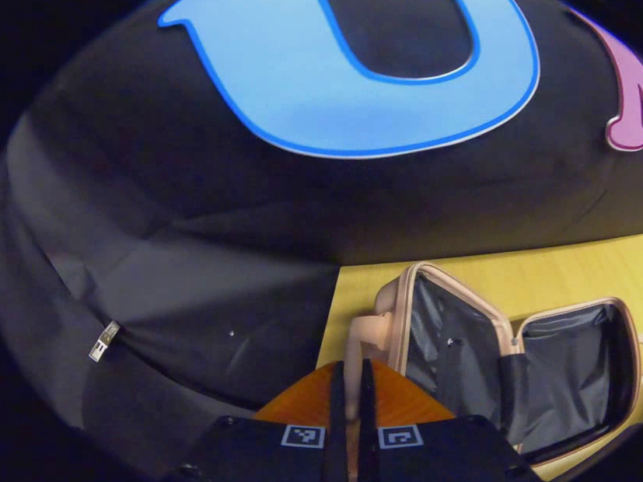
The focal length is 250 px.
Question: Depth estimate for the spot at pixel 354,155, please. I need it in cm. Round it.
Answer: 23 centimetres.

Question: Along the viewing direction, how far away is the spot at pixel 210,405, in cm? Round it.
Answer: 43 centimetres.

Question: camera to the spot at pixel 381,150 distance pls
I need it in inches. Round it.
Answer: 9 inches.

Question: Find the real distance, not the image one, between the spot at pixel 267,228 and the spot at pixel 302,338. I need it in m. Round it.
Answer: 0.40 metres.

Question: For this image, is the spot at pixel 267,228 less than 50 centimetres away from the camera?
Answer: Yes.

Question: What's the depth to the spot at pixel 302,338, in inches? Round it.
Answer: 25 inches.

